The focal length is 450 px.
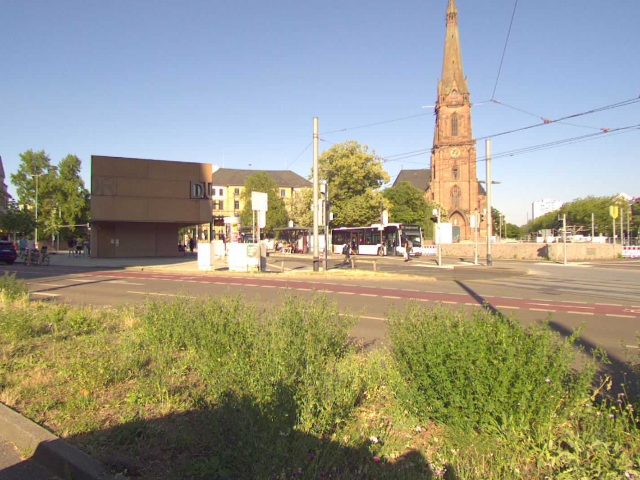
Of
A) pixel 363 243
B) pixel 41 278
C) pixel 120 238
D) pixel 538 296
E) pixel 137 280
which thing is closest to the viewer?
pixel 538 296

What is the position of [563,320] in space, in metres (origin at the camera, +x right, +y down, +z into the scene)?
(4.58, 1.48, 8.97)

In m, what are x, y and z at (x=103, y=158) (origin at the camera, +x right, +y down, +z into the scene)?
(-16.08, -5.86, 32.14)

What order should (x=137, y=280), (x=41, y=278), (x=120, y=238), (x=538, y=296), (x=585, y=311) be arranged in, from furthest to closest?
(x=120, y=238) → (x=41, y=278) → (x=137, y=280) → (x=538, y=296) → (x=585, y=311)

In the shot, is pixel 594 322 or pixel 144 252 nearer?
pixel 594 322

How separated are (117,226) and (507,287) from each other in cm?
3069

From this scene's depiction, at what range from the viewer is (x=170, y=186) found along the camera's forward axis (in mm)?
34402

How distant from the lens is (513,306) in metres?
10.8

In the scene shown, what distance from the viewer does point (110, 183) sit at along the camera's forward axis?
106 ft

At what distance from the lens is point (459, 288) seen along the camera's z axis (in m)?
15.1

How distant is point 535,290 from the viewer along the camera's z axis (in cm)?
1478

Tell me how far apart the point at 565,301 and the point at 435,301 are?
3.32 meters

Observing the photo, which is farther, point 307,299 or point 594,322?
point 307,299

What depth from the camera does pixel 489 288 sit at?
15193mm

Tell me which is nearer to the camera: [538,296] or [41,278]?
[538,296]

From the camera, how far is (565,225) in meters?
33.5

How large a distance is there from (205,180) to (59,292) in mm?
23189

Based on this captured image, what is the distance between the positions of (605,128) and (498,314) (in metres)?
11.5

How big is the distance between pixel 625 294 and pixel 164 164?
30.3 meters

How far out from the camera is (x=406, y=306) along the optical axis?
10.7m

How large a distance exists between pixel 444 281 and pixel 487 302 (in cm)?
651

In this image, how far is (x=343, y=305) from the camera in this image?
10559mm

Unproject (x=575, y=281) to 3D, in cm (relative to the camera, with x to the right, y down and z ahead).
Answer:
(977, 155, 1822)
